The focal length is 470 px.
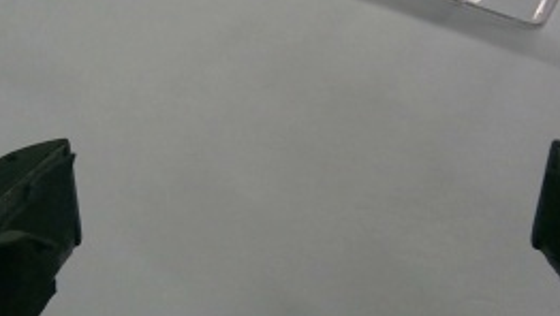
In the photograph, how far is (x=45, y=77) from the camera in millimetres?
242

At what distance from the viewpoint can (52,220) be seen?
0.078 metres

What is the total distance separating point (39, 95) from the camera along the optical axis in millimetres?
236

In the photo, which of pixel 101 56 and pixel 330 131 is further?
pixel 101 56

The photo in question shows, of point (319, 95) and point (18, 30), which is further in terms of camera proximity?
point (18, 30)

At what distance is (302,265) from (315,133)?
63 millimetres

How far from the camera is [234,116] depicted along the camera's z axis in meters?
0.222

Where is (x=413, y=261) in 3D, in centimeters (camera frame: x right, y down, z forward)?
(5.0, 3.9, 18.1)

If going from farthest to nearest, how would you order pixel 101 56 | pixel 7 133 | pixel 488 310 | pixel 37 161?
pixel 101 56
pixel 7 133
pixel 488 310
pixel 37 161

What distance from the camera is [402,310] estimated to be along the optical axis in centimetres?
17.1

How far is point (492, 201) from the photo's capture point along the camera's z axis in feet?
0.630

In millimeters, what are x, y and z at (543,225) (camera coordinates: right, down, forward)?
(48, 12, 88)

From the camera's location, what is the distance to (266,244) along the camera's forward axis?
0.613 feet

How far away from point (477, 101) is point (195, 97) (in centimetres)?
13.5

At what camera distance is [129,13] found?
0.266 meters

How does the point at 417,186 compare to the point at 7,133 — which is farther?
the point at 7,133

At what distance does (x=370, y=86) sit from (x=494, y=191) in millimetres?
73

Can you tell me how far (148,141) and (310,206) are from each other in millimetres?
82

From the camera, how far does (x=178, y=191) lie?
0.202 meters

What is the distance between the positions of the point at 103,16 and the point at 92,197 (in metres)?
0.122

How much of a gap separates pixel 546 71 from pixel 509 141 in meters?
0.049

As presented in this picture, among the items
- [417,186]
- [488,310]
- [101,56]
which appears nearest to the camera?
[488,310]

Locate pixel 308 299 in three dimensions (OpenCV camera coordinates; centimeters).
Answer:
(1.0, 5.2, 17.5)
